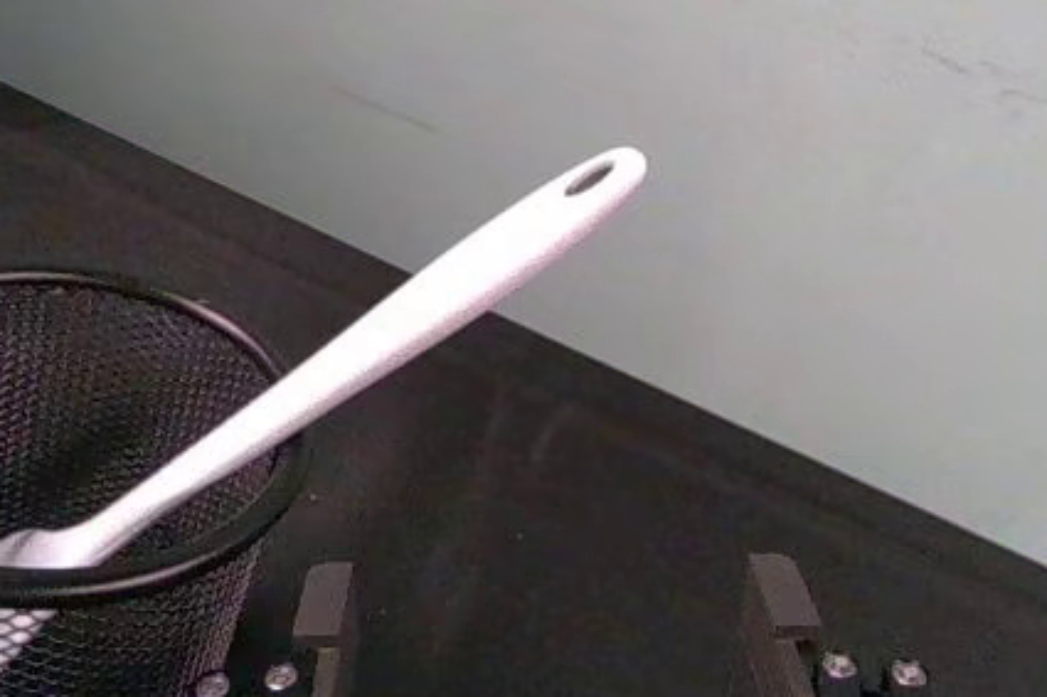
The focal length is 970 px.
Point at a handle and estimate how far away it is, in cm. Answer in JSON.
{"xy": [548, 220], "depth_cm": 17.7}
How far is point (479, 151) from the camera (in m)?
0.761
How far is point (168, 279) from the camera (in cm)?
39.0
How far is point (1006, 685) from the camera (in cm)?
33.6
